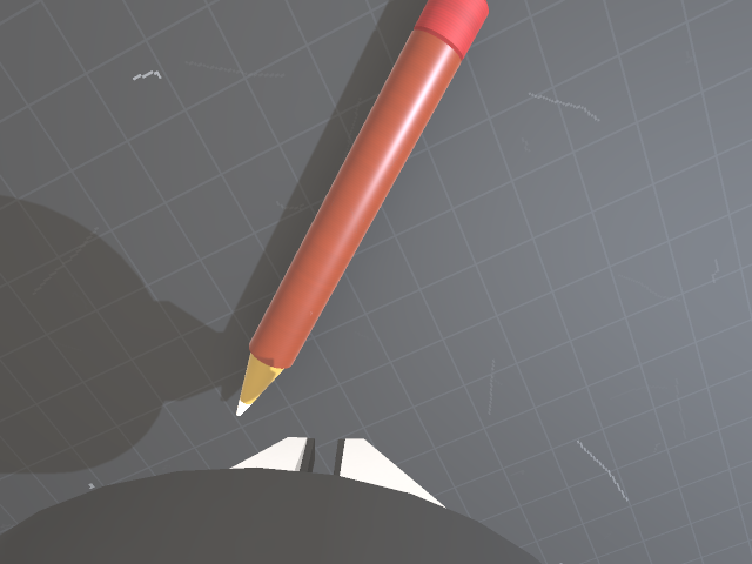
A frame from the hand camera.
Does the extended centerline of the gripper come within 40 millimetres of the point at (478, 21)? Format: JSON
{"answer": false}

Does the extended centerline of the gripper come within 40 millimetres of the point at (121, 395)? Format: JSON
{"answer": false}

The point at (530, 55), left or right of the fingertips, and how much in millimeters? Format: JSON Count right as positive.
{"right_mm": 55}

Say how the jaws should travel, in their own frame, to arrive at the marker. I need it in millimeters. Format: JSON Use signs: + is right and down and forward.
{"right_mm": 9, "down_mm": -63, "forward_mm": 24}

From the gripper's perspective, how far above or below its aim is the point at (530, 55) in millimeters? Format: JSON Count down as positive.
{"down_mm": -97}

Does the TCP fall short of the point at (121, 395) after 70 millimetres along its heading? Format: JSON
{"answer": false}

